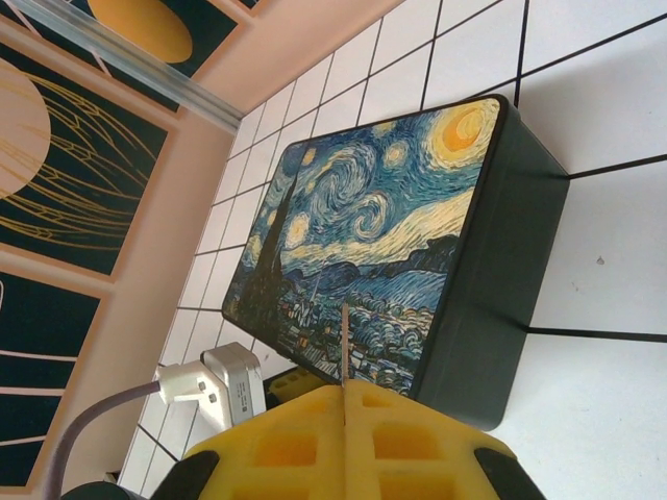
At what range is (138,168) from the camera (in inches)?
30.71

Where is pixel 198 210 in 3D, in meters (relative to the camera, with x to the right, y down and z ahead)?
(-0.271, -0.087, 0.828)

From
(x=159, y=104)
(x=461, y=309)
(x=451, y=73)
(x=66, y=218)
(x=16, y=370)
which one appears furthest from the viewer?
(x=159, y=104)

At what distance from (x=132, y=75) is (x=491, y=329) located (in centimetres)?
82.4

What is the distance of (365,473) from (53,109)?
0.857 meters

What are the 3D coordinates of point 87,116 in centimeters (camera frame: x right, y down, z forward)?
(-44.4, -24.9, 73.5)

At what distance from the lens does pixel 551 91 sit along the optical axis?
0.294m

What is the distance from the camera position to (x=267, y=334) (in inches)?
12.15

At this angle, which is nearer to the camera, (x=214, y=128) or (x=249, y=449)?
(x=249, y=449)

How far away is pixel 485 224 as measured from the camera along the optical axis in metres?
0.207

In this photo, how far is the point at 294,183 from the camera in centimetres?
36.0

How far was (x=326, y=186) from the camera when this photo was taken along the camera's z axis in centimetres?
31.4

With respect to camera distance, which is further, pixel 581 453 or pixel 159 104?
pixel 159 104

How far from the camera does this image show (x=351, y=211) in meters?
0.277

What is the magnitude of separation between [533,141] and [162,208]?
72.0cm

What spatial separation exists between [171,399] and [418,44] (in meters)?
0.420

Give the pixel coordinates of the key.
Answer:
(344, 339)

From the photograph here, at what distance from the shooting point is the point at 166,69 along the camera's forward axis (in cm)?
79.7
